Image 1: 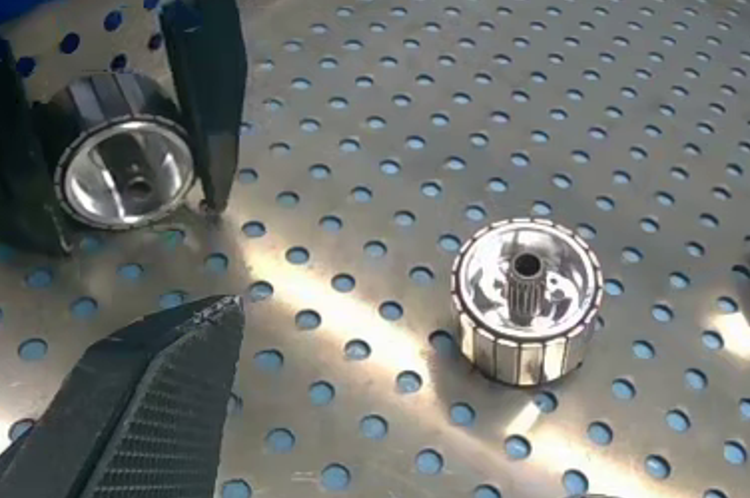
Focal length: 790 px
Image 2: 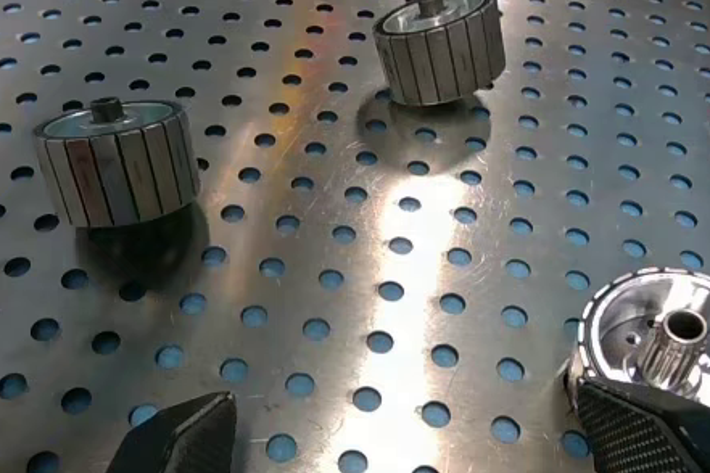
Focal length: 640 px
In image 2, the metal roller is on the left.
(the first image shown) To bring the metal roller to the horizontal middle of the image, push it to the left.
